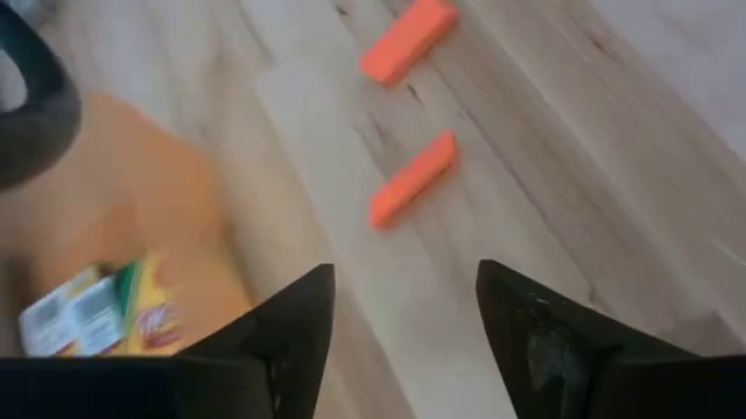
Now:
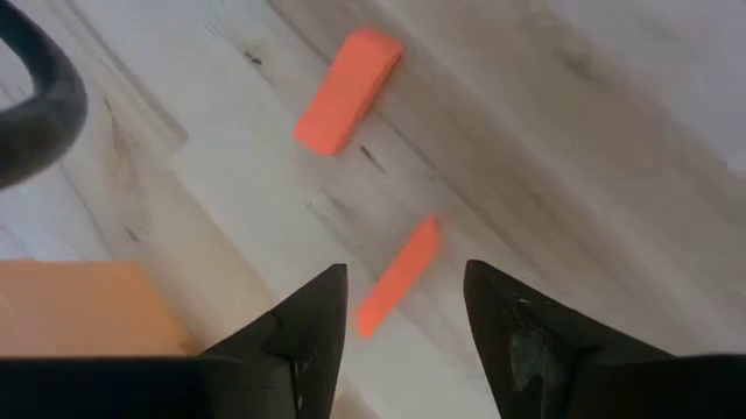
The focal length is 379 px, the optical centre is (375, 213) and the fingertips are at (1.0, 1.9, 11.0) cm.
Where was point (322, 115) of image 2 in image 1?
[384, 52]
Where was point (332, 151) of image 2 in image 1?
[385, 80]
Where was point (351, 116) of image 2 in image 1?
[405, 56]
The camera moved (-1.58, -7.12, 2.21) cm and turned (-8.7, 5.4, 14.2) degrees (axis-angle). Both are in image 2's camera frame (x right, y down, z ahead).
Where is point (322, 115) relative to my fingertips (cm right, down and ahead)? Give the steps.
In image 1: (384, 52)
Lens distortion: small
With the camera's turn undone = (384, 52) rotated by (8.7, -5.4, -14.2) degrees = (297, -15)
Parallax in y = -15 - 115 = -130 px
Pixels from centre = -15 - 213 = -228 px
Depth = (focal length · move down - pixels from centre · move ahead) / parallax = (379 · (-7.12) - (-228) · 2.21) / (-130) = (-2698.48 - (-503.88)) / (-130) = -2194.6 / (-130) = 16.9 cm
Right of the camera = (x - centre x) · depth / focal length = (322 - 375) · 16.9 / 379 = -2.4 cm
Down from the camera = (y - centre y) · depth / focal length = (115 - 213) · 16.9 / 379 = -4.4 cm
From the fingertips = (right, down, depth) - fingertips = (-2.4, -4.4, 16.9) - (1.0, 1.9, 11.0) = (-3.4, -6.3, 5.9) cm
Would closing now pinch that exact spot? no
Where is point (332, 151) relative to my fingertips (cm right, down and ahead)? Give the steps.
In image 1: (385, 80)
Lens distortion: small
With the camera's turn undone = (385, 80) rotated by (8.7, -5.4, -14.2) degrees = (306, 17)
Parallax in y = 17 - 151 = -134 px
Pixels from centre = 17 - 213 = -196 px
Depth = (focal length · move down - pixels from centre · move ahead) / parallax = (379 · (-7.12) - (-196) · 2.21) / (-134) = (-2698.48 - (-433.16)) / (-134) = -2265.32 / (-134) = 16.9 cm
Right of the camera = (x - centre x) · depth / focal length = (332 - 375) · 16.9 / 379 = -1.9 cm
Down from the camera = (y - centre y) · depth / focal length = (151 - 213) · 16.9 / 379 = -2.8 cm
From the fingertips = (right, down, depth) - fingertips = (-1.9, -2.8, 16.9) - (1.0, 1.9, 11.0) = (-2.9, -4.7, 5.9) cm
Would closing now pinch that exact spot? no
